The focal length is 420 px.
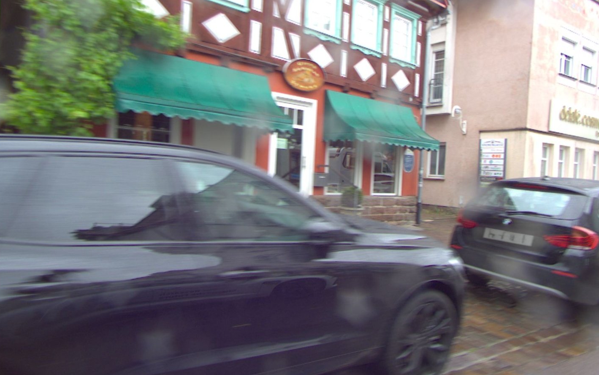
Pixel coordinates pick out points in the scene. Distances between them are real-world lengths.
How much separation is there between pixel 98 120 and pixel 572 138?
15675 mm

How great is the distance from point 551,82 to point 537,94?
3.18 feet

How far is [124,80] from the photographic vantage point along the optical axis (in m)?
6.10

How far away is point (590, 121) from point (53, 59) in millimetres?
17425

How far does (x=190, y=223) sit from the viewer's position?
2124 millimetres

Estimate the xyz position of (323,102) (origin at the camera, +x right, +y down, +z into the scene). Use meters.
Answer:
(0.54, -1.86, 9.49)

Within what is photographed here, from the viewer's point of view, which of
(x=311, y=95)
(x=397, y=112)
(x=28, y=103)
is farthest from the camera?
(x=397, y=112)

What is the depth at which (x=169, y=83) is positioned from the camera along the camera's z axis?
22.0ft

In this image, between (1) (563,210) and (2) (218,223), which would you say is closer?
(2) (218,223)

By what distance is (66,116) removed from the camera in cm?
586

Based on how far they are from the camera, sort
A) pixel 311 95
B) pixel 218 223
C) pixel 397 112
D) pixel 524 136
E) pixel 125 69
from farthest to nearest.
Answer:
pixel 524 136, pixel 397 112, pixel 311 95, pixel 125 69, pixel 218 223

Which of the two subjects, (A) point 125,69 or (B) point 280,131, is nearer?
(A) point 125,69

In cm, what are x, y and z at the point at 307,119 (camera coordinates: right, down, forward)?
(16, -149, 949)

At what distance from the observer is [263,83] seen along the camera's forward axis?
825cm

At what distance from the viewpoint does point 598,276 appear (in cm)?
458

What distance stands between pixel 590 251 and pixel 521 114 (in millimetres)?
10002

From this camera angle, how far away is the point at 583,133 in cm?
1566

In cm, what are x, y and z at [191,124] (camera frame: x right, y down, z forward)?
(-199, -112, 749)

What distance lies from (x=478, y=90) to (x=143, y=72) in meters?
11.6

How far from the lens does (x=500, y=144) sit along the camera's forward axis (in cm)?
1360

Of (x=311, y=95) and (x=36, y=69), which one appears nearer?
(x=36, y=69)

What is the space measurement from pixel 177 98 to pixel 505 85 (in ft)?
37.3

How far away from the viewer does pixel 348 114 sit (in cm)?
955
